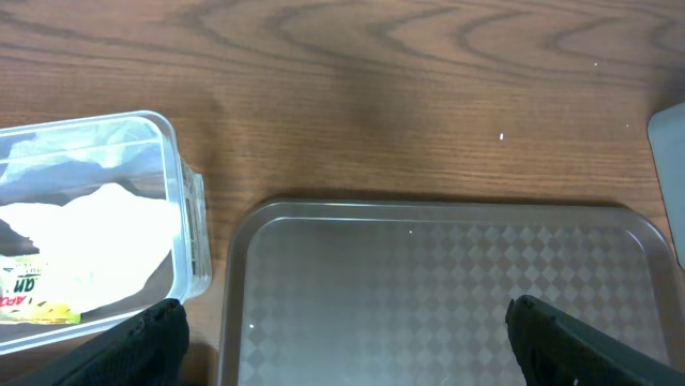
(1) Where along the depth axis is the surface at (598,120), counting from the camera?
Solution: Its depth is about 375 mm.
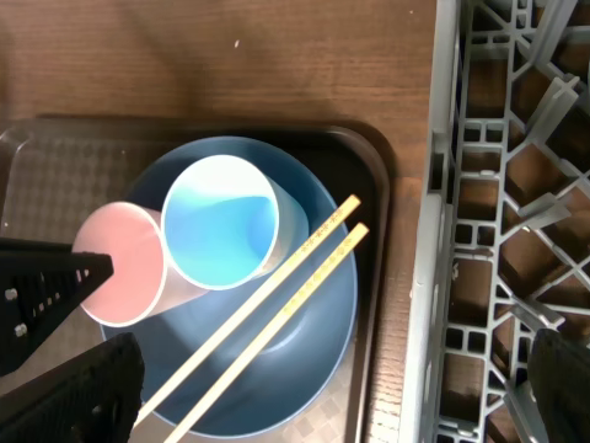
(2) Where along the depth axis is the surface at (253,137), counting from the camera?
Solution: Its depth is about 333 mm.
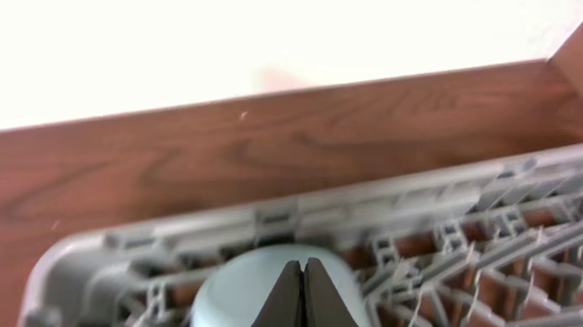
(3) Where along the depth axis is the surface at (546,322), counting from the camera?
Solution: Its depth is about 219 mm.
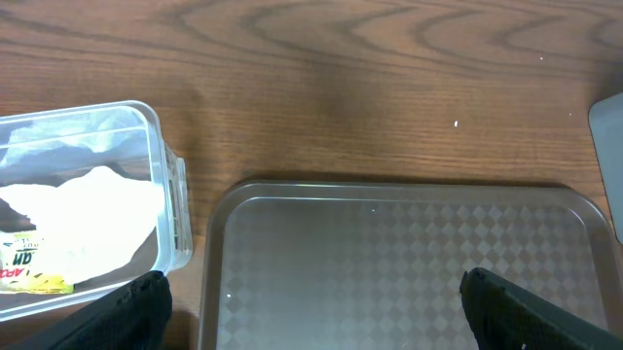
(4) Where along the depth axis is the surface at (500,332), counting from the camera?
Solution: Its depth is about 75 mm.
